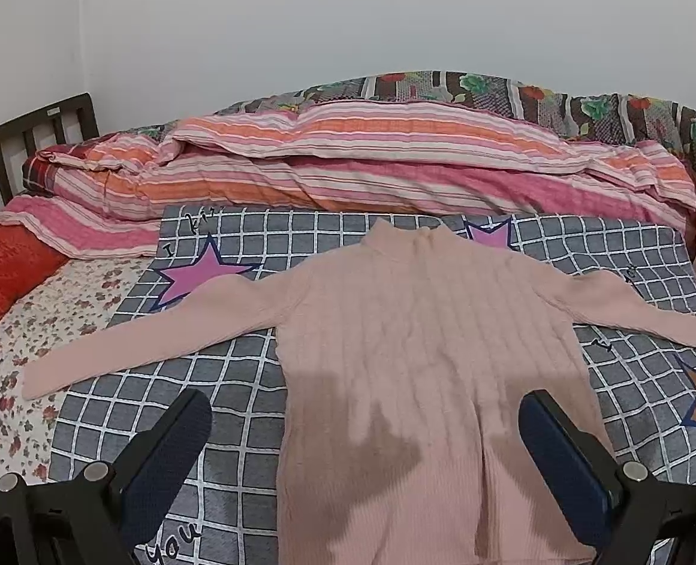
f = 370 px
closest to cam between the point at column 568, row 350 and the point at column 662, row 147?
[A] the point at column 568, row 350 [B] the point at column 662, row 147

A

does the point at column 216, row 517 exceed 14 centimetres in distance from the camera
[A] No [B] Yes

B

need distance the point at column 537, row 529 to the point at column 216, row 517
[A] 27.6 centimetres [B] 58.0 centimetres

A

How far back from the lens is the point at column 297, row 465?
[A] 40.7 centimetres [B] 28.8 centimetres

B

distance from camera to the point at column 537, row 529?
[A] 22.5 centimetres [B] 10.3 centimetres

A

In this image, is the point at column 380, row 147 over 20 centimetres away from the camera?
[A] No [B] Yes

B

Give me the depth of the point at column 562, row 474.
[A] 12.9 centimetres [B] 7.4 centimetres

B

